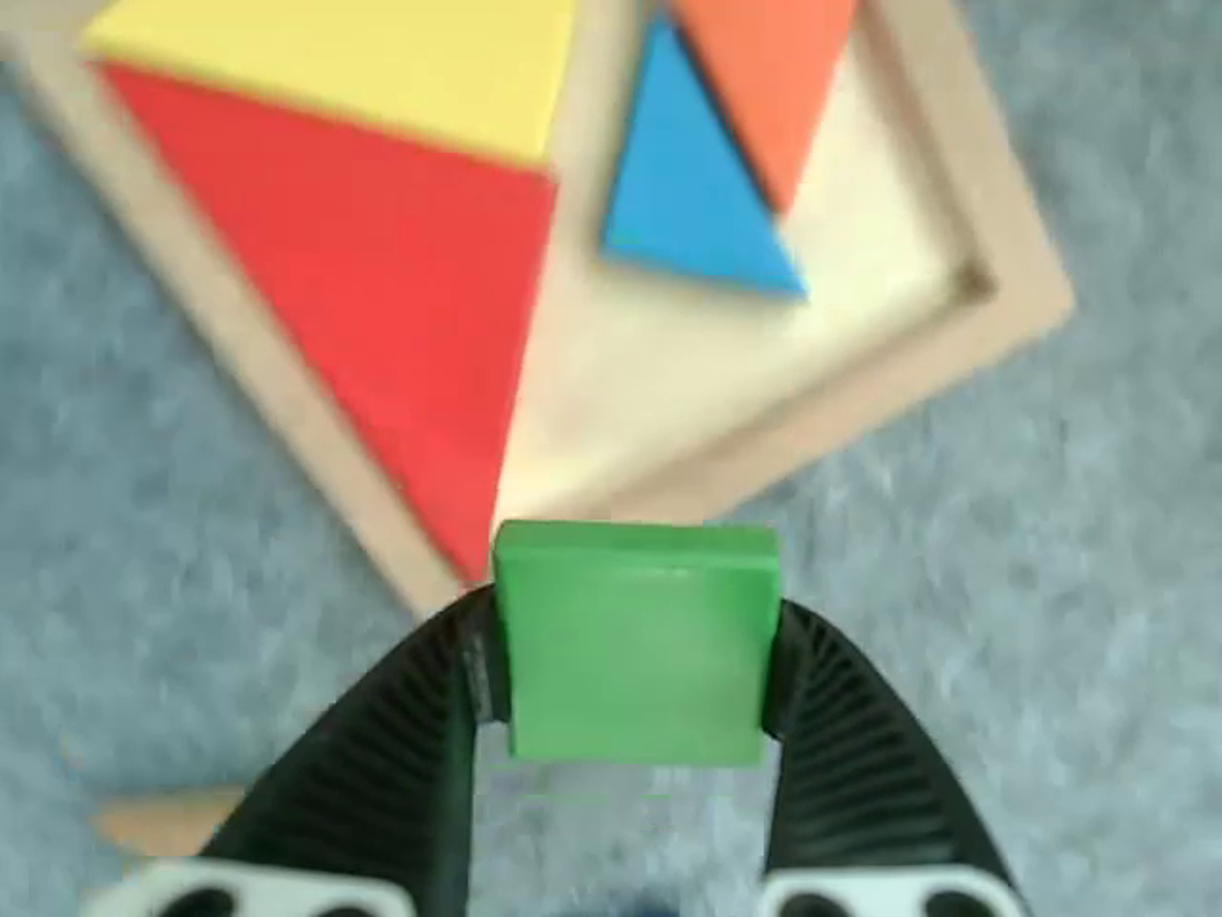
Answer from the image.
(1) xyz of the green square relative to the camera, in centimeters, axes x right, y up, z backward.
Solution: (0.1, -2.2, -11.2)
